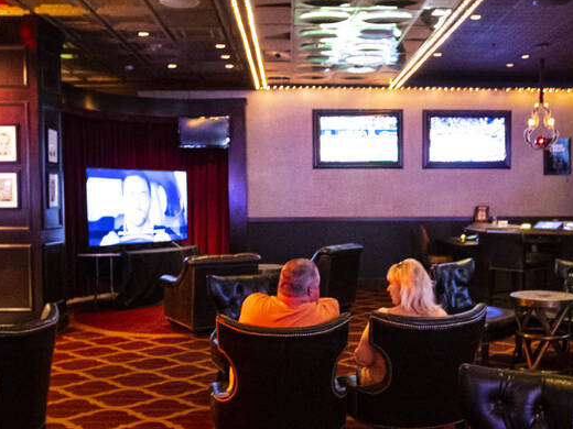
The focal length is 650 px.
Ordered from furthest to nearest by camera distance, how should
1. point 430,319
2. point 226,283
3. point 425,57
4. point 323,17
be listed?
point 425,57 > point 323,17 > point 226,283 > point 430,319

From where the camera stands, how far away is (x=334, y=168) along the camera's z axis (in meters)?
11.5

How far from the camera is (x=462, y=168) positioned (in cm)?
1150

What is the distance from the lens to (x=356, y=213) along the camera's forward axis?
1149cm

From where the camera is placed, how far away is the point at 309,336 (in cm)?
312

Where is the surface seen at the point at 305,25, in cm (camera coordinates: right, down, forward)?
(23, -222, 777)

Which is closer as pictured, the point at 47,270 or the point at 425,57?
the point at 47,270

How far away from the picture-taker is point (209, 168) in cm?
1198

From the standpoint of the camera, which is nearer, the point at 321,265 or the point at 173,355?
the point at 173,355

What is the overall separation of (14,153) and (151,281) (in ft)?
8.79

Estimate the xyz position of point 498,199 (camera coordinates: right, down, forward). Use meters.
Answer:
(3.76, -0.25, 11.51)

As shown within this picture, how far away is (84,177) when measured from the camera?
1010cm

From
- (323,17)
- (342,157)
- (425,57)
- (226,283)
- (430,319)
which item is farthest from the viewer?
(342,157)

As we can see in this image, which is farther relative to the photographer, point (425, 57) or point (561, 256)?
point (425, 57)

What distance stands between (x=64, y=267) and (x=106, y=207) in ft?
4.33

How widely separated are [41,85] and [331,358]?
5.70 m

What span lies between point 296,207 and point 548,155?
14.8 ft

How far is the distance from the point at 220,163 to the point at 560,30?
6.19 metres

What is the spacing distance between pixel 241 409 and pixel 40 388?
3.80 feet

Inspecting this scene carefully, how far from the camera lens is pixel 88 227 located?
9683 mm

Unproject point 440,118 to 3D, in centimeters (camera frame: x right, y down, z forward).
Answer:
(271, -168, 1150)

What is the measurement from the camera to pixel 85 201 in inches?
394

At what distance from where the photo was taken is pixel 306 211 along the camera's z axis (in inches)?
454
